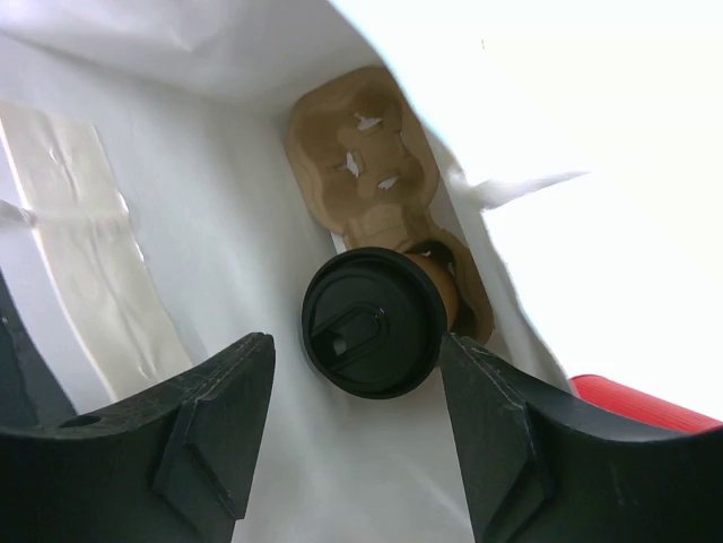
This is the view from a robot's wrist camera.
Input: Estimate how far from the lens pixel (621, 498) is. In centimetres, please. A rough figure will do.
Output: approximately 5 centimetres
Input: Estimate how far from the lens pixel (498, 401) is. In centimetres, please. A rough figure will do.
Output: approximately 9 centimetres
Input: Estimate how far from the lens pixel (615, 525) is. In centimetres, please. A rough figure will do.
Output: approximately 6 centimetres
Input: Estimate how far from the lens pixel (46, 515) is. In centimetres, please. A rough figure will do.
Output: approximately 5 centimetres
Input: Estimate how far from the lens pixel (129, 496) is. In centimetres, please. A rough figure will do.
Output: approximately 6 centimetres
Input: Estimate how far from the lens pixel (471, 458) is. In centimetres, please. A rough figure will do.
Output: approximately 12 centimetres
